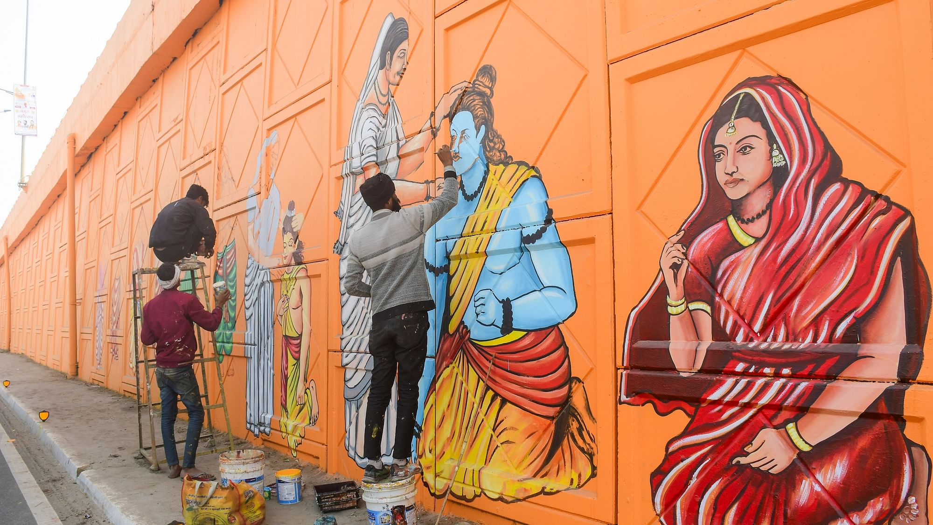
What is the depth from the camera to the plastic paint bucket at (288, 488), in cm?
476.2
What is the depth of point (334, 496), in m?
4.477
